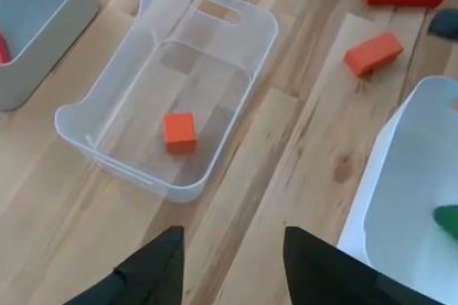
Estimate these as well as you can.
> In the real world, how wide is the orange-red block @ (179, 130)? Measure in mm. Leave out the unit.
31
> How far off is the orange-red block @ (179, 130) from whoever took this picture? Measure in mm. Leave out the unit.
345
